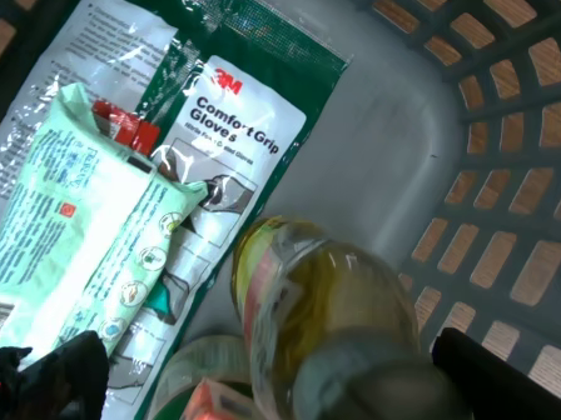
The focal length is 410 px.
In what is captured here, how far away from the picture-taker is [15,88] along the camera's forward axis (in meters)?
0.20

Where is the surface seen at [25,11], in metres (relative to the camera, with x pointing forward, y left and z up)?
(0.188, 0.121, 0.094)

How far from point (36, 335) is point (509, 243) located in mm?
207

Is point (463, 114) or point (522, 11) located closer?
point (522, 11)

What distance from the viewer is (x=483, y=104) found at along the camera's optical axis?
0.690 ft

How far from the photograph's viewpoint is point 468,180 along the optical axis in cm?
21.5

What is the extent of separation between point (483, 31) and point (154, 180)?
163 millimetres

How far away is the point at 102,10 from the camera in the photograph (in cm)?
20.5

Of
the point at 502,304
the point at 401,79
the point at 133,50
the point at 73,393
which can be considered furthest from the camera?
the point at 401,79

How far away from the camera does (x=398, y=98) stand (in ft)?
0.77

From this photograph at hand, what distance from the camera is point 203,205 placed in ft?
0.69

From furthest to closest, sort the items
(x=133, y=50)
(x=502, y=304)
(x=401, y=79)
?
(x=401, y=79) > (x=133, y=50) > (x=502, y=304)

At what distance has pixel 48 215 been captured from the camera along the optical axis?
16.9 cm

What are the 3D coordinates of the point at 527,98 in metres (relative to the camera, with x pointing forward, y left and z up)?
(0.185, -0.112, 0.051)

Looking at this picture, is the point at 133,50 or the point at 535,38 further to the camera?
the point at 133,50

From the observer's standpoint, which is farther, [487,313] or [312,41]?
[312,41]

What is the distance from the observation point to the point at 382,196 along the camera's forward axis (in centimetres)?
23.5

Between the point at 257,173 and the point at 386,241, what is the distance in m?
0.08

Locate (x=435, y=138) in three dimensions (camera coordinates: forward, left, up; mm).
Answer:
(237, -90, 42)

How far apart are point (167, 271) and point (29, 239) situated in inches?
2.56

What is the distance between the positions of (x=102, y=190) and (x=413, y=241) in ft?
0.53

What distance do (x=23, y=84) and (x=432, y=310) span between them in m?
0.23

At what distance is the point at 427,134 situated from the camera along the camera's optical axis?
23.8 centimetres
